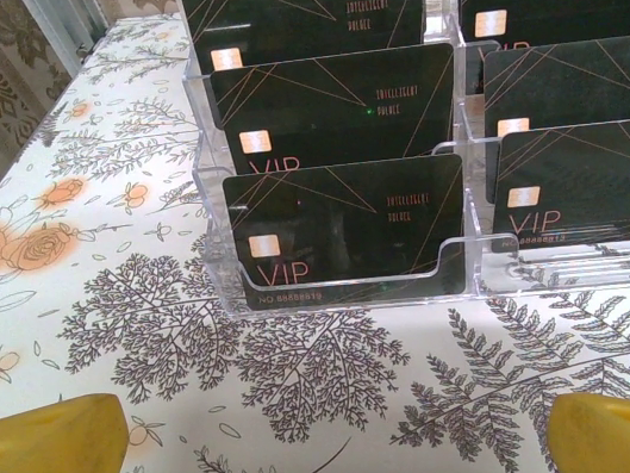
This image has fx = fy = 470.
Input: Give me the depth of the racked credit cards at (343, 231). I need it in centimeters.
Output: 16.9cm, roughly.
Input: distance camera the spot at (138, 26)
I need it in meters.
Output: Estimated at 0.389m.
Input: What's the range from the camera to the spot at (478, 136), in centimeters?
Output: Depth: 16.6cm.
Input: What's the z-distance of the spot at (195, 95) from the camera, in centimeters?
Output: I'd estimate 17.2cm.
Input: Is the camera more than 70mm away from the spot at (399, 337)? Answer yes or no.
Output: yes
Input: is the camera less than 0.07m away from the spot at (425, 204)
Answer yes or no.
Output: no
